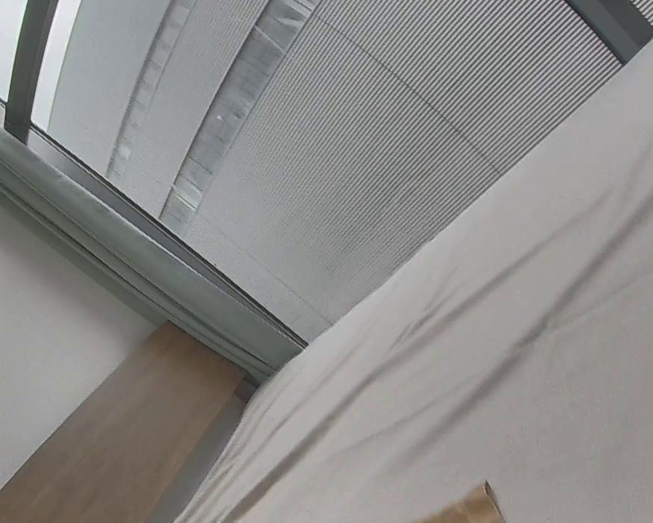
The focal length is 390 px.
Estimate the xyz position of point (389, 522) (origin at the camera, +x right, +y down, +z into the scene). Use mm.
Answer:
(63, 230, 294)

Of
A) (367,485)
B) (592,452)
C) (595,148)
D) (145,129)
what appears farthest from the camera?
(145,129)

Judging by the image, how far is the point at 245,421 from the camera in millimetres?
1215

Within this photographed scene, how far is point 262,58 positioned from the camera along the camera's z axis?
3.743 ft

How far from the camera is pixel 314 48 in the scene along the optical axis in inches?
42.93

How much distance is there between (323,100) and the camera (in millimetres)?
1144

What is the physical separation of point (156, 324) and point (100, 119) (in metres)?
0.857

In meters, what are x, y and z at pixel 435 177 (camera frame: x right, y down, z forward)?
(0.310, -0.247, 1.125)

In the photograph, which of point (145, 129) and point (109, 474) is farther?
point (145, 129)

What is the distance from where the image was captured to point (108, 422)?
1041mm

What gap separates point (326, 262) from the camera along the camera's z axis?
1.336 meters

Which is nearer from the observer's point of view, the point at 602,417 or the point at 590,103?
the point at 602,417

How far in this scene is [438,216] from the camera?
3.803 ft

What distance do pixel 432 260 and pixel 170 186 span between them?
3.367 feet

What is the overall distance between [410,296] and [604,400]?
1.860 feet

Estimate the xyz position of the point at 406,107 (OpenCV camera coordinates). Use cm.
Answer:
(22.1, -42.9, 108.4)

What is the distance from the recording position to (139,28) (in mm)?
1190

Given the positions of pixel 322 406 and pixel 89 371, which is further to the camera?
pixel 89 371

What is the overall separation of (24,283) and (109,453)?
799 millimetres

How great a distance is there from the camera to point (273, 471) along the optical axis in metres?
0.599

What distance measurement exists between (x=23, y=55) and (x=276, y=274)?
4.532 feet

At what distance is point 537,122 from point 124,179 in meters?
1.427

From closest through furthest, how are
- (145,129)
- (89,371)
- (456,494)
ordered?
1. (456,494)
2. (89,371)
3. (145,129)
